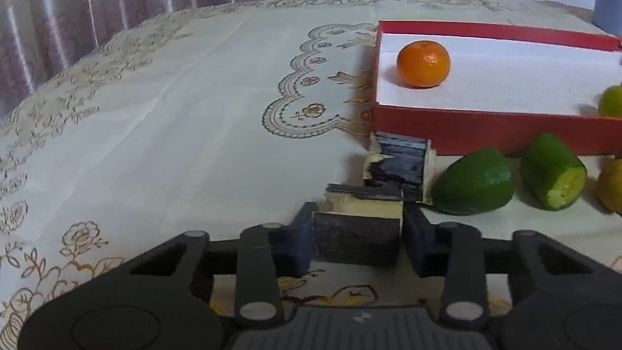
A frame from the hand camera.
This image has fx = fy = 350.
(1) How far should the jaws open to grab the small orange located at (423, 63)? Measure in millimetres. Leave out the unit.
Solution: 44
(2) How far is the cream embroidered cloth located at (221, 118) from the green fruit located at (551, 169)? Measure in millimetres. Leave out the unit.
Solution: 230
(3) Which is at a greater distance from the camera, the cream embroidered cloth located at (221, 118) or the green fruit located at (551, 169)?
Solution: cream embroidered cloth
